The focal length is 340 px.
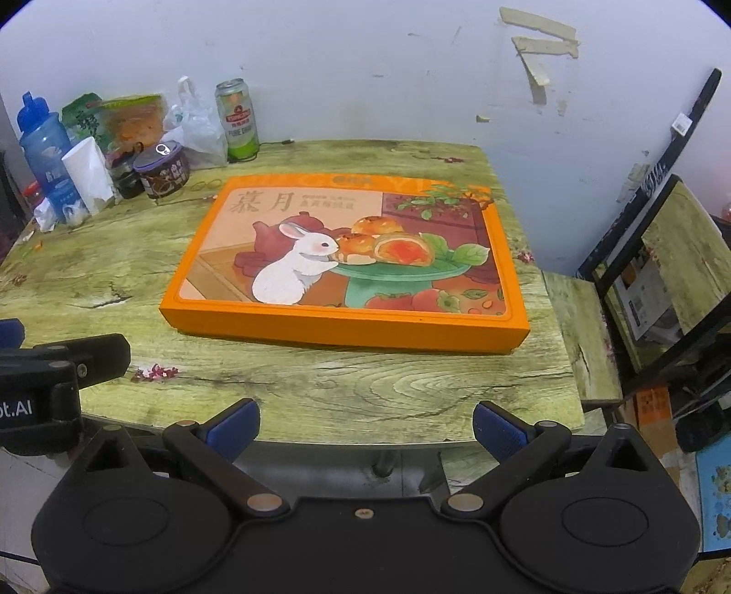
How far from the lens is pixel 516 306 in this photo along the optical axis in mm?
323

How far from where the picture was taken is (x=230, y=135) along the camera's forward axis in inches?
21.52

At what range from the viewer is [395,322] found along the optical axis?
0.317 m

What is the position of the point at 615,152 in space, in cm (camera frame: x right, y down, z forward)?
(60.1, -40.5, 58.8)

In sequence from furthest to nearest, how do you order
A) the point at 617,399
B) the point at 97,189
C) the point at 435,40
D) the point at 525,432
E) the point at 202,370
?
1. the point at 617,399
2. the point at 97,189
3. the point at 435,40
4. the point at 202,370
5. the point at 525,432

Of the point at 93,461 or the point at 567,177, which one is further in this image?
the point at 567,177

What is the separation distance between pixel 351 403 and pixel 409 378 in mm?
65

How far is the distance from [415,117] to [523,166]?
10.91 inches

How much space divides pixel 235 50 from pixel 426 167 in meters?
0.431

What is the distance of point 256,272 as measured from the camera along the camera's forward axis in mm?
352

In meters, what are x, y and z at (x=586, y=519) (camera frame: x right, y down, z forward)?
(0.039, 0.035, 0.044)

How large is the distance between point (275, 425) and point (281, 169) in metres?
0.461

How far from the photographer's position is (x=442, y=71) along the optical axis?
50.1 centimetres

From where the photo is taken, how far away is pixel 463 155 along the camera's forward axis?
610 mm

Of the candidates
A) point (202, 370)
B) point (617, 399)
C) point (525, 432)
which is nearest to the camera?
point (525, 432)

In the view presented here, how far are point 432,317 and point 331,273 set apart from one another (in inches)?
4.49

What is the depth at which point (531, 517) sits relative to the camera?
0.048 meters

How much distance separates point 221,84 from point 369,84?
0.278 m

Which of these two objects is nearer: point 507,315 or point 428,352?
point 507,315

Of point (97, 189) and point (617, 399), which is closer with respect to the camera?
point (97, 189)

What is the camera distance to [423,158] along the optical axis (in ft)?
1.957

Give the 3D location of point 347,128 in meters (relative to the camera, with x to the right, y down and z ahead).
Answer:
(-0.037, -0.388, 0.614)

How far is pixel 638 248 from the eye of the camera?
671mm
